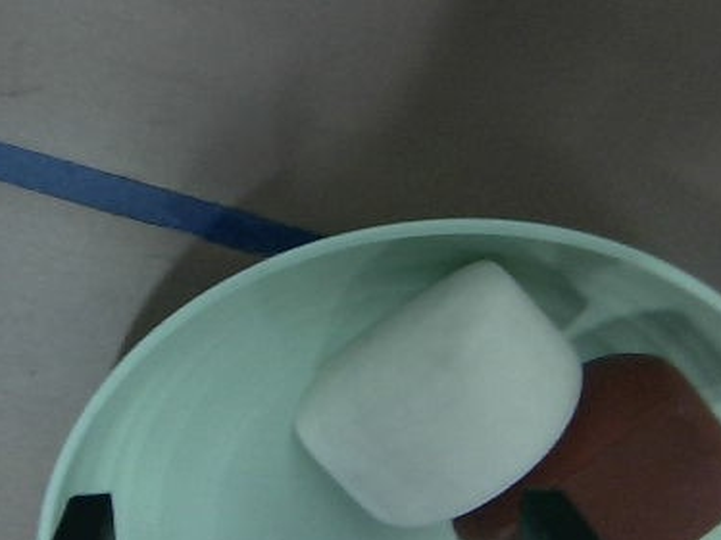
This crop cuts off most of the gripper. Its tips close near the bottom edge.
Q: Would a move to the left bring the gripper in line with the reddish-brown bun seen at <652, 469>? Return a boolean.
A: false
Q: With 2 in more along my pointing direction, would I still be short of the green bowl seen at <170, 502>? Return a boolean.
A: true
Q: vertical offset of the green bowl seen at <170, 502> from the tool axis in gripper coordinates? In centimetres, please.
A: down by 2.8 cm
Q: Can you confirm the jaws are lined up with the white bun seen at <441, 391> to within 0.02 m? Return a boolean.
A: false
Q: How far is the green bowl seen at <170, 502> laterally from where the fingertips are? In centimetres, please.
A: left by 3.3 cm
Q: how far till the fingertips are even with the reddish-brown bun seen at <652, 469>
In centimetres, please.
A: 3.4 cm
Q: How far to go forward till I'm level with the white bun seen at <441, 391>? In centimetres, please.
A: 3.5 cm
